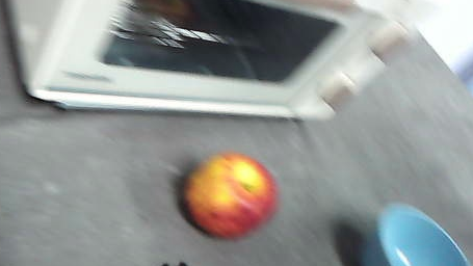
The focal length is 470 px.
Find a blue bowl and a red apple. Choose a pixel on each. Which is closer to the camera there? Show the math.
Blue bowl: pixel (418, 265), depth ~ 51.6 cm
Red apple: pixel (230, 195), depth ~ 39.0 cm
Comparison: 39.0 < 51.6
Closer: red apple
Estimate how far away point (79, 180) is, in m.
0.399
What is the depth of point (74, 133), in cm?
42.7
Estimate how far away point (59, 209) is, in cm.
37.3
